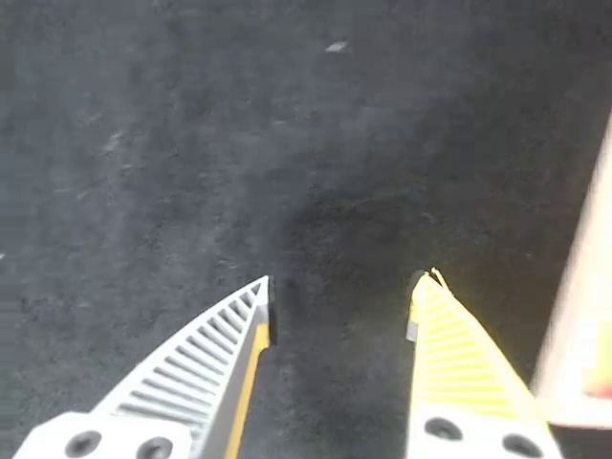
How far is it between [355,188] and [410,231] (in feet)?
0.072

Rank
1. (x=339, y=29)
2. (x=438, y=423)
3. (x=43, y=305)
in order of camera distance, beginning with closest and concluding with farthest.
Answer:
(x=438, y=423) < (x=339, y=29) < (x=43, y=305)

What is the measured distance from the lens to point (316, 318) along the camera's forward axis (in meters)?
0.140

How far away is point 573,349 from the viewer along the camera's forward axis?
0.137 m

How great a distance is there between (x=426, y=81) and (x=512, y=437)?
0.295 ft

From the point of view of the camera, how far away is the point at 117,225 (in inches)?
5.25

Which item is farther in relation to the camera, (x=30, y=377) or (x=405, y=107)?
(x=30, y=377)

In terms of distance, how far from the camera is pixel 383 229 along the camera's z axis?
133 millimetres

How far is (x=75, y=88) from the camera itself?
0.123m

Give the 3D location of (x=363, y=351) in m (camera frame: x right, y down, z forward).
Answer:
(0.022, 0.041, 0.142)

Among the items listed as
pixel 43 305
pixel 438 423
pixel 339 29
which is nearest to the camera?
pixel 438 423

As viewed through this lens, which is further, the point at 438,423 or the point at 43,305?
the point at 43,305

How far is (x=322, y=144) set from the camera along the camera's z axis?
12.6cm

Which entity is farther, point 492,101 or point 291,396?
point 291,396

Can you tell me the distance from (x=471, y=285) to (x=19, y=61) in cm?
14.8

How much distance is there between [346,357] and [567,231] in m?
0.078

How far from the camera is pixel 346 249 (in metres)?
0.134

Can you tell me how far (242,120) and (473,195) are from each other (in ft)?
0.235

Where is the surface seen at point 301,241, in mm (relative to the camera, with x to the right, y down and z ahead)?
(2, 5, 133)

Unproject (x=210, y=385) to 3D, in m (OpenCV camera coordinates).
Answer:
(-0.017, 0.032, 0.087)

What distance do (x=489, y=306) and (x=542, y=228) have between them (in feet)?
0.095

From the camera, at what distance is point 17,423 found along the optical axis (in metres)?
0.152

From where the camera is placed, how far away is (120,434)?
7.1cm
